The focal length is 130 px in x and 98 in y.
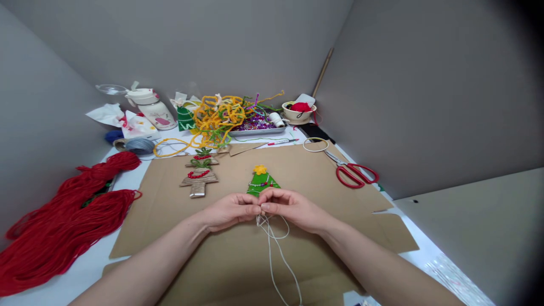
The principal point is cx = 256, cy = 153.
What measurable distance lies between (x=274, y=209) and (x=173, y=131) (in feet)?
1.690

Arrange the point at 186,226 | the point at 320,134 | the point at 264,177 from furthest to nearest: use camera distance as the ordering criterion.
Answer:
the point at 320,134
the point at 264,177
the point at 186,226

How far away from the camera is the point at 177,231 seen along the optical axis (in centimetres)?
21.9

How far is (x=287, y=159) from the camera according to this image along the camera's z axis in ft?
1.367

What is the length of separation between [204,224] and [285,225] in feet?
0.540

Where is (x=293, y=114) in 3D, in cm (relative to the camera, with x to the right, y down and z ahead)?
(14.7, -20.3, 52.1)

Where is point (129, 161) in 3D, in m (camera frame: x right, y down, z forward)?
(-0.362, 0.032, 0.378)

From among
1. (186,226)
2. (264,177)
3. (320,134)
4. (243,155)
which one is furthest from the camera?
(320,134)

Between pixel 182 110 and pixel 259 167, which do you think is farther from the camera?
pixel 182 110

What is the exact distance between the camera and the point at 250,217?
25.5 cm

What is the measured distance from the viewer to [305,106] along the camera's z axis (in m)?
0.501

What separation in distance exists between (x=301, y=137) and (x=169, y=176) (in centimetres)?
46.2

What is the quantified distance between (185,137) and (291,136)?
0.412m

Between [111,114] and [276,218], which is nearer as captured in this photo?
[276,218]

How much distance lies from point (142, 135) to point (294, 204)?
54.4cm

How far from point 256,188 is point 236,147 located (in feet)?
0.663

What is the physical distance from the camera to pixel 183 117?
456mm

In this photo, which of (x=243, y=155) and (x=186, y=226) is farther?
(x=243, y=155)

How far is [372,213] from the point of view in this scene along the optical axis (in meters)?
0.307

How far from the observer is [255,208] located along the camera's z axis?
0.220 m

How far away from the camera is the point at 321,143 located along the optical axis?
463 millimetres

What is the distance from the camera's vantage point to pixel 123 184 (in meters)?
0.349

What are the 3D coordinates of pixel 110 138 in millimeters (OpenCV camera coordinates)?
(-475, -64, 432)
